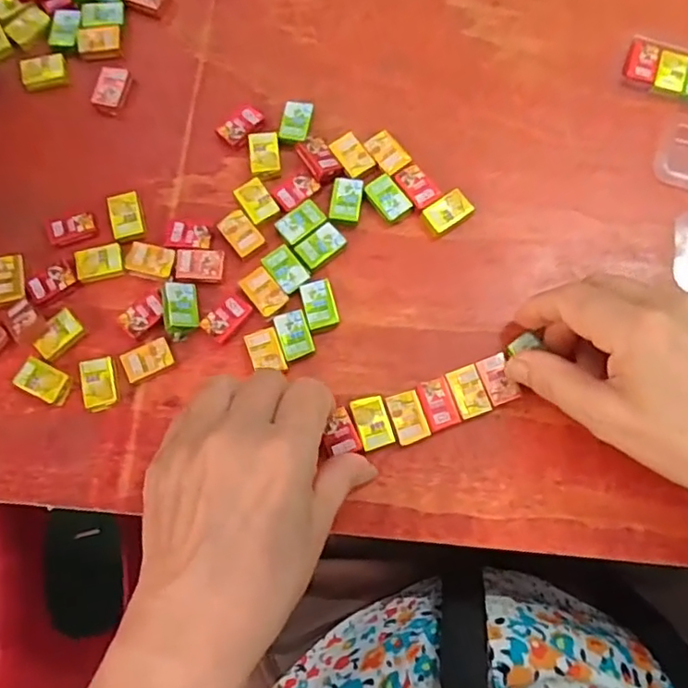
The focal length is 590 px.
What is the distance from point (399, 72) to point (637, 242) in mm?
172

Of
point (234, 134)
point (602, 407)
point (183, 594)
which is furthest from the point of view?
point (234, 134)

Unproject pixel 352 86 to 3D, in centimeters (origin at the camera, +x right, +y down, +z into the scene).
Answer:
(0.5, -15.5, 35.7)

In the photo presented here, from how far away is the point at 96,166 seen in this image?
34.9cm

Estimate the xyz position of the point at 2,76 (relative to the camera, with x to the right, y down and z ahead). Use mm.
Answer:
(-205, -161, 356)

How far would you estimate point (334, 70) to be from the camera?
0.359 metres

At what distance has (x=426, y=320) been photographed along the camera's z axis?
1.055ft

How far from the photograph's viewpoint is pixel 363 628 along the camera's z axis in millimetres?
352

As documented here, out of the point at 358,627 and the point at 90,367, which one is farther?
the point at 358,627

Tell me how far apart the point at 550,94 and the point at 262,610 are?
0.320 m

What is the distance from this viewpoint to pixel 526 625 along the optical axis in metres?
0.321

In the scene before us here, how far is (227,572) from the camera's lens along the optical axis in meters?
0.215

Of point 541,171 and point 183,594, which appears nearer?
point 183,594

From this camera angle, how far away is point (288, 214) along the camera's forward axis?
33.0 centimetres

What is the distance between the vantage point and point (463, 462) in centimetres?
30.7

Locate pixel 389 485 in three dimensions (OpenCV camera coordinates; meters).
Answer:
(0.023, 0.072, 0.304)

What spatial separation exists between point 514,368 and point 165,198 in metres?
0.216

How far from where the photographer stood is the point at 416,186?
1.095 ft

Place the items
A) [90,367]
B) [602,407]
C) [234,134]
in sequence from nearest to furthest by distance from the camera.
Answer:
[602,407]
[90,367]
[234,134]

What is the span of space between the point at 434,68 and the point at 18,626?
0.660m

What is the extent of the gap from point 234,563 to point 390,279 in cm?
17.4

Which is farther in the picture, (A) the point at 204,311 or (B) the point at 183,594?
(A) the point at 204,311

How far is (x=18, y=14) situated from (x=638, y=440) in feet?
1.372
